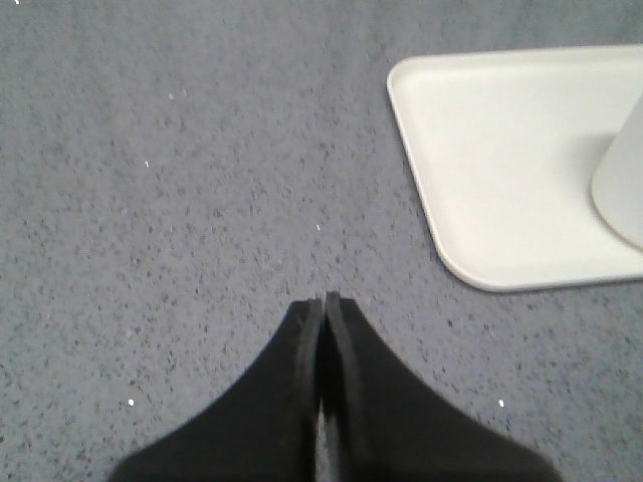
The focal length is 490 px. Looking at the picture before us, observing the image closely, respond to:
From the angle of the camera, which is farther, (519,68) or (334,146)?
(519,68)

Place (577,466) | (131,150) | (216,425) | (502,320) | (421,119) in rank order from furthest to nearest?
(421,119), (131,150), (502,320), (577,466), (216,425)

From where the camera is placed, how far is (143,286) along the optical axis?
0.29 m

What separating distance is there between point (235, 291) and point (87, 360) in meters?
0.08

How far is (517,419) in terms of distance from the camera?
25.3 centimetres

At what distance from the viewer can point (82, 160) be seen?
0.35m

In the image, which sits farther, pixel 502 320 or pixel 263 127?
pixel 263 127

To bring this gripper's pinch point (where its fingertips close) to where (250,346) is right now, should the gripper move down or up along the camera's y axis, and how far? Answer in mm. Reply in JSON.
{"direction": "down", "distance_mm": 36}

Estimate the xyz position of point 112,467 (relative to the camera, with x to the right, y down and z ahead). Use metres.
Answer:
(-0.098, 0.115, 0.232)

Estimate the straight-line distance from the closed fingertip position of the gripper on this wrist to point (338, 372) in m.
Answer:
0.03

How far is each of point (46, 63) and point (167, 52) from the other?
0.320ft

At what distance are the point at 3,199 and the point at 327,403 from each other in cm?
31.1

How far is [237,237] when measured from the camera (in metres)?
0.32

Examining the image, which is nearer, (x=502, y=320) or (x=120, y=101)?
(x=502, y=320)

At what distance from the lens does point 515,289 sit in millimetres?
295

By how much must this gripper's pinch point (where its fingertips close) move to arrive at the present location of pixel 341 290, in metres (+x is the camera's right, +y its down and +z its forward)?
(0.011, 0.009, 0.178)

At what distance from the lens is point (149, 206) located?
32.8cm

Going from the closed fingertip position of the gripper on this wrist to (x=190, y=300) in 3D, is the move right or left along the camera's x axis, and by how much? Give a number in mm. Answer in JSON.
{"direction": "left", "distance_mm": 76}

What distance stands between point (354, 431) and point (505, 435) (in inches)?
8.67

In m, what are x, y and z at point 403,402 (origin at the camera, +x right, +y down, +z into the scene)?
(0.011, 0.025, 0.070)

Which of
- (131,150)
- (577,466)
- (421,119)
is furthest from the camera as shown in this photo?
(421,119)

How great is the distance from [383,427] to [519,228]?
0.957ft

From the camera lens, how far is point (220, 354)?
26.7 centimetres

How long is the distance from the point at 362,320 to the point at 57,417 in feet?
0.70

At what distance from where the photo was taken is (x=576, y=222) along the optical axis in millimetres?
331

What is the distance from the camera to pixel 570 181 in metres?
0.35

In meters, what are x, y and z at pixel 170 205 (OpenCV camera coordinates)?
(-0.101, -0.010, 0.330)
